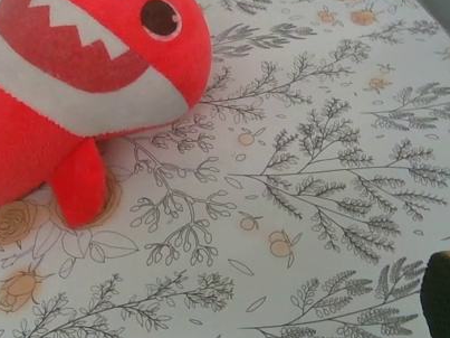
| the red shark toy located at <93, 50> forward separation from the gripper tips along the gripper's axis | 13.2 centimetres |
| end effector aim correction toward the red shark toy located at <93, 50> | 5.2 centimetres to the left and 0.7 centimetres up |
